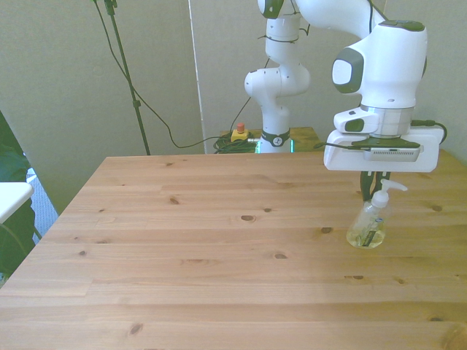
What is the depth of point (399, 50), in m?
0.446
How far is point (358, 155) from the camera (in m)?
0.545
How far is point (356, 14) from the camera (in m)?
0.635
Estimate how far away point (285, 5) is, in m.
0.781
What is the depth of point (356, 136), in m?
0.522
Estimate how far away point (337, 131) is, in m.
0.537
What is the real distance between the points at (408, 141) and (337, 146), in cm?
12.2
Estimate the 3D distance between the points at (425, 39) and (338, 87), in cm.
15.5
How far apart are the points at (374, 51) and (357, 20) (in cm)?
22.4
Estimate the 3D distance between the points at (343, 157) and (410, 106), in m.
0.138
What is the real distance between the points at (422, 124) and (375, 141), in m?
0.084
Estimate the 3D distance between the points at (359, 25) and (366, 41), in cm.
18.6
